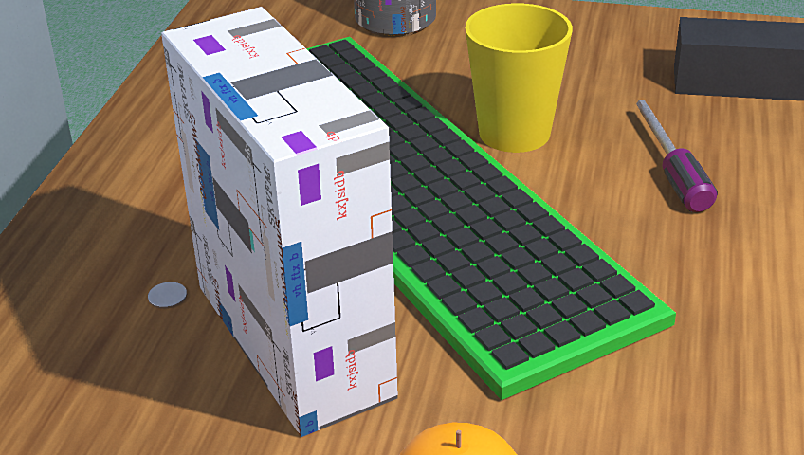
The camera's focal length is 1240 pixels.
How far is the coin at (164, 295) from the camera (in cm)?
81.6
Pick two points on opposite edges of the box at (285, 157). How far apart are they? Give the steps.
True size ≈ 24.5 cm
Endpoints: (263, 8), (327, 425)
Apparent size = √((327 - 263)² + (425 - 8)²) = 422 px
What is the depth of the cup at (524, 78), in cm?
92.0
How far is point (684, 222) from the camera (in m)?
0.869
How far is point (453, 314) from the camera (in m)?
0.772
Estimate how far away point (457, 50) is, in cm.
108.0
